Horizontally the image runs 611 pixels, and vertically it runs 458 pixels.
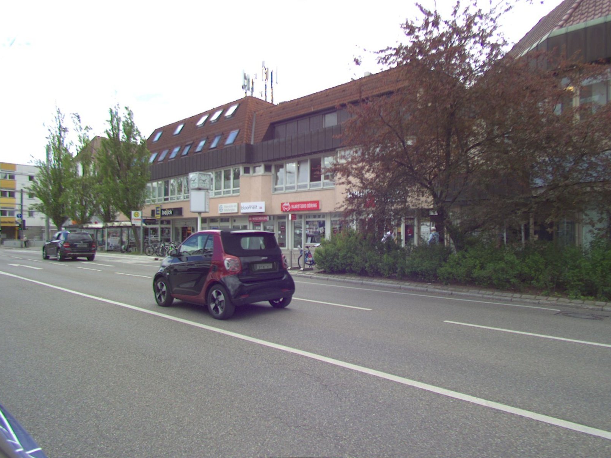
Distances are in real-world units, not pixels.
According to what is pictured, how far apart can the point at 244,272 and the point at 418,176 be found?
29.0ft

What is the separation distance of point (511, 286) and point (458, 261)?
1536mm

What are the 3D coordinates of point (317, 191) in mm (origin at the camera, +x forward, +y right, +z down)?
(26774, 850, -2542)

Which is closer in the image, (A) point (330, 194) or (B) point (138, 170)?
(A) point (330, 194)

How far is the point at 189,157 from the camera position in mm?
34821

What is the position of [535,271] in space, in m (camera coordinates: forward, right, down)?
(9.62, 5.80, 1.03)

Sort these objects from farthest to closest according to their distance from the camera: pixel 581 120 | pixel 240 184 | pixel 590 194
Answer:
1. pixel 240 184
2. pixel 590 194
3. pixel 581 120

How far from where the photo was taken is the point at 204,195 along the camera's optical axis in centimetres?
2369

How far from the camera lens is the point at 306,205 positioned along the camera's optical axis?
27.2 meters

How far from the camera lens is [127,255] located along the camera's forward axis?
106 feet

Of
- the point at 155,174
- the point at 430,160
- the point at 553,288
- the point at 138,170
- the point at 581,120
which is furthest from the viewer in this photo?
the point at 155,174

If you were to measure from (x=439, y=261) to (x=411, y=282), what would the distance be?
3.36ft

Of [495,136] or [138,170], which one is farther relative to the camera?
[138,170]

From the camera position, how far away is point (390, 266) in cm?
1240

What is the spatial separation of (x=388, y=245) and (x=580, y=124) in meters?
7.41

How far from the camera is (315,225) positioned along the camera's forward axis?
28050mm

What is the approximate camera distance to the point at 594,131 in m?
8.03

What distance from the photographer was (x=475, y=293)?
9.75 m

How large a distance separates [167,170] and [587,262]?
117ft

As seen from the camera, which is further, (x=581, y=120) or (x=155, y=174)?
(x=155, y=174)

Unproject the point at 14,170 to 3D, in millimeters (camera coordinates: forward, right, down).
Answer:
(72181, -55261, -10773)

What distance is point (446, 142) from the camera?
44.2 feet

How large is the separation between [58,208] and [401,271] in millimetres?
45624
